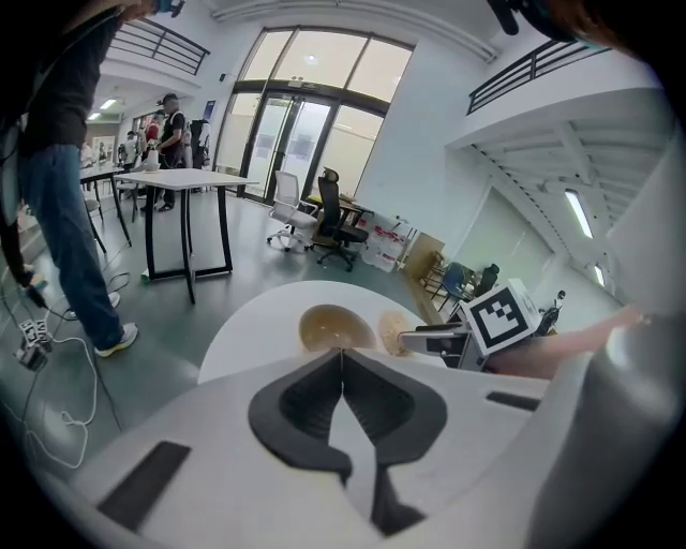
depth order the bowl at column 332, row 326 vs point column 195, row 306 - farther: Point column 195, row 306.
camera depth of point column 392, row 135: 2.21 meters.
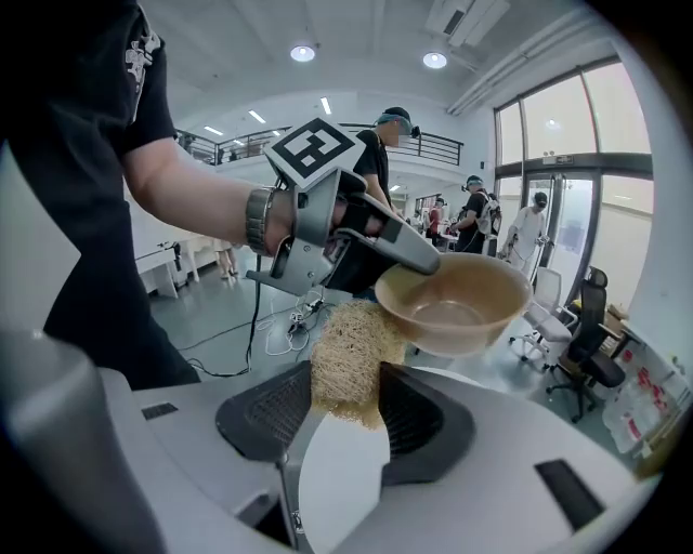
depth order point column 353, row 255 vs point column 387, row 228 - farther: Point column 353, row 255.
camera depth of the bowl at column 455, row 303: 0.15 meters.
